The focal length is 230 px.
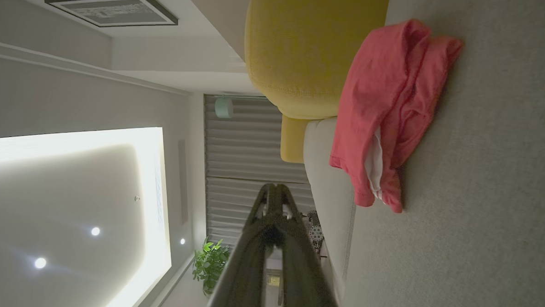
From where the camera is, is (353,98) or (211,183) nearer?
(353,98)

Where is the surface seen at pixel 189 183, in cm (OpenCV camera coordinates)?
(-149.2, 53.8, 404.7)

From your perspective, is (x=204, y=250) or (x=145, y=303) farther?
(x=204, y=250)

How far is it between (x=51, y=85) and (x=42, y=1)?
64.2 centimetres

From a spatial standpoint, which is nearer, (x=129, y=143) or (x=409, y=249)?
(x=409, y=249)

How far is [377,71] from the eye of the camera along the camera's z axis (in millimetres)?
249

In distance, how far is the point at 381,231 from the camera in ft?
1.04

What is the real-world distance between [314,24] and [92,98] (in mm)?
2327

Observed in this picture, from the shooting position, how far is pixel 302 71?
1.880 feet

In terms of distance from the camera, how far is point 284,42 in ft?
1.86

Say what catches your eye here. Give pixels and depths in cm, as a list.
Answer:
- garment (387, 112): 23.8 cm

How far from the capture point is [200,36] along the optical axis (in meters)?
1.90

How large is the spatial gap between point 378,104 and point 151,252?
3469 millimetres

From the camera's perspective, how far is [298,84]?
0.59 metres

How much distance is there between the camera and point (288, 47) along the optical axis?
1.861 feet

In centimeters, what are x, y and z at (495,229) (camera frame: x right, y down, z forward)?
(15.7, 5.3, 14.9)

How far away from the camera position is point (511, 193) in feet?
0.46
